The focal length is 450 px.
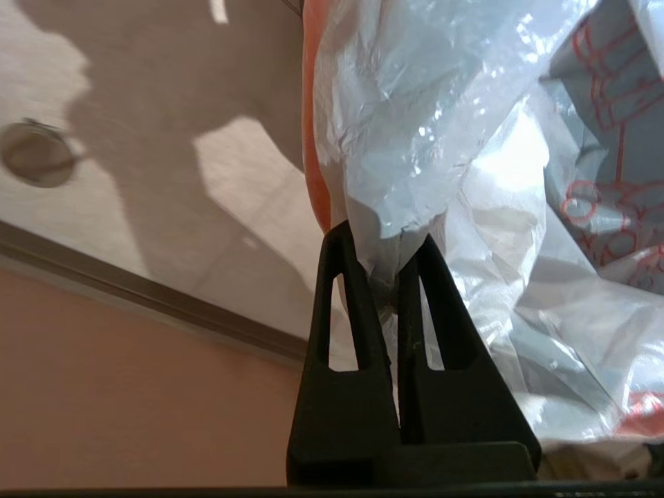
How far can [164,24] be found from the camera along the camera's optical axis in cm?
32.7

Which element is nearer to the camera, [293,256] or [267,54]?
[267,54]

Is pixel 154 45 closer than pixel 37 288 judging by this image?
Yes

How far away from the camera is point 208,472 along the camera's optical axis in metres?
0.392

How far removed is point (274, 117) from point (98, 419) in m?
0.286

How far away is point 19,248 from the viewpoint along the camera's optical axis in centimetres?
41.1

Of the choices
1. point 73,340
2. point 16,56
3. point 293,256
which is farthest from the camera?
point 293,256

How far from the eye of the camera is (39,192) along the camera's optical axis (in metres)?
0.404

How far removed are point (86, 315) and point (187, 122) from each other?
0.202m

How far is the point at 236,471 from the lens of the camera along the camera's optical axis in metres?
0.411

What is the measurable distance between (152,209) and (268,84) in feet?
0.543

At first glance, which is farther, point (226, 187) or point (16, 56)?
point (226, 187)

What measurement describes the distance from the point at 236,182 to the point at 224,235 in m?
0.065

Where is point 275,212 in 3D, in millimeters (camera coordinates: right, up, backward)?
(-56, 36, -447)

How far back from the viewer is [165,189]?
417 millimetres

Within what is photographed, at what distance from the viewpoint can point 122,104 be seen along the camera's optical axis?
0.361 meters

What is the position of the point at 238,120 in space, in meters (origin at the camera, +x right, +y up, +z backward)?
(-0.079, 0.109, -0.382)

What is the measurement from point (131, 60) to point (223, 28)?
2.95 inches

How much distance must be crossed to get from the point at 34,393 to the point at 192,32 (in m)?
0.297

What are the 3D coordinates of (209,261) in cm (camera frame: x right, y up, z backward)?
(-12.9, -1.3, -47.8)

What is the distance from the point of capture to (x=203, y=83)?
1.174ft

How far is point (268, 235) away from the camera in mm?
465

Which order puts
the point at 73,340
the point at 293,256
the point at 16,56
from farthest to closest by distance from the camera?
the point at 293,256, the point at 73,340, the point at 16,56
